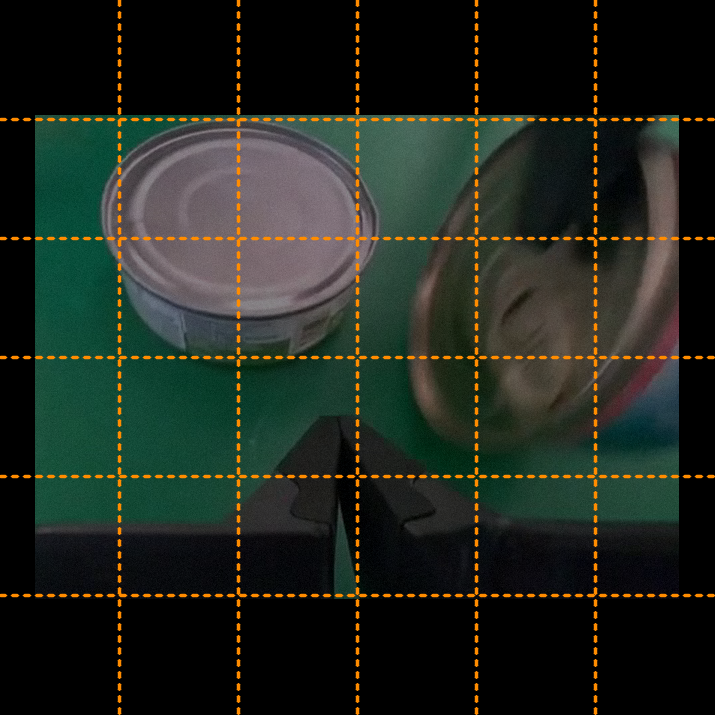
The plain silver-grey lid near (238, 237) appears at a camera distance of 130 mm.
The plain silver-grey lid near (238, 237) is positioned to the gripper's left.
